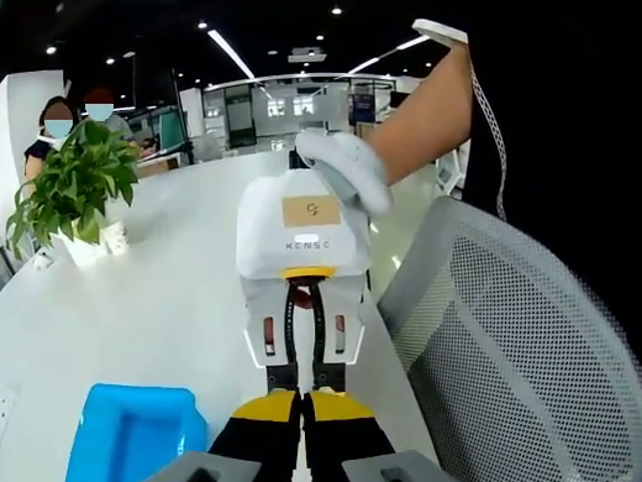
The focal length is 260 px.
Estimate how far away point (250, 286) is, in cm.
17.1
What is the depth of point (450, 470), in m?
0.17
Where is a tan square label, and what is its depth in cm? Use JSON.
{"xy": [317, 210], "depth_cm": 11.1}
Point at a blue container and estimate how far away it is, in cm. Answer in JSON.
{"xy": [135, 428], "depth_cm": 19.1}
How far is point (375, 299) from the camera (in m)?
0.34
